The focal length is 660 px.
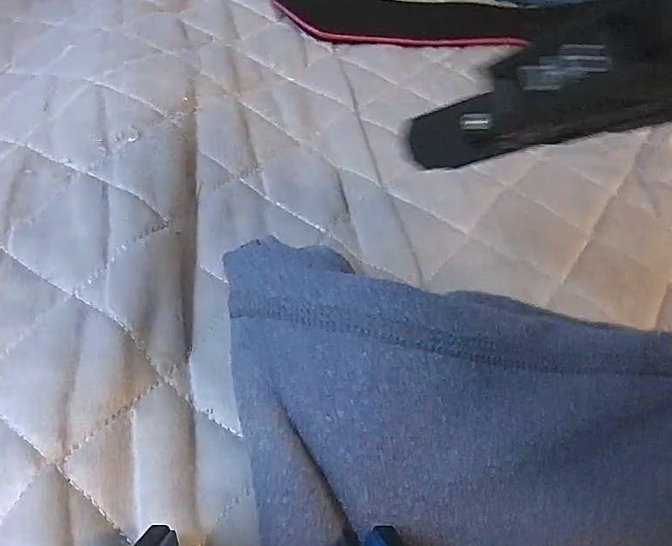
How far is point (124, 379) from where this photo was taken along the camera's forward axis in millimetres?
185

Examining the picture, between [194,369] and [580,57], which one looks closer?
[580,57]

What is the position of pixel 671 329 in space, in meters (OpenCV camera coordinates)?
(0.147, 0.019, 0.258)

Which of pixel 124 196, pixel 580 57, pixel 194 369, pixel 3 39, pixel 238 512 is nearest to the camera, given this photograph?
pixel 580 57

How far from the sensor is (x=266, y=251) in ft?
0.627

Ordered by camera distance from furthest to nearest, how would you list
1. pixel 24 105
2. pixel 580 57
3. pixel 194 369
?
1. pixel 24 105
2. pixel 194 369
3. pixel 580 57

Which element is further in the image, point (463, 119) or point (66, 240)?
point (66, 240)

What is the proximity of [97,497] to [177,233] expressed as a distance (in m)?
0.104

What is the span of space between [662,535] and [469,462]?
0.193 feet

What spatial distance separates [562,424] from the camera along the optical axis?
174 mm

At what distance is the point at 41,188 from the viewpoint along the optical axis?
237 millimetres

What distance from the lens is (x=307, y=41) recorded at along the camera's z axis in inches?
14.51

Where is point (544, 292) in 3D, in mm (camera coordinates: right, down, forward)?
(85, 6, 257)

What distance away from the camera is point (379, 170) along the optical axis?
295mm

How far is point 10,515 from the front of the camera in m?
0.149

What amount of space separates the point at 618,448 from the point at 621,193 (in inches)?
7.70

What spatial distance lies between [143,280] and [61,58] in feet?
0.553

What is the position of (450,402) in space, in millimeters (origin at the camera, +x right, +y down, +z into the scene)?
(32, 35, 175)

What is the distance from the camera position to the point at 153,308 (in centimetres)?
20.5

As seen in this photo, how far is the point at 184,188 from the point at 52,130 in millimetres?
72

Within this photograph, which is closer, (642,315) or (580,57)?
(580,57)

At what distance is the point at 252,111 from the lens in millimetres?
301

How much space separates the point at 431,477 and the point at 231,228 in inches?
4.95
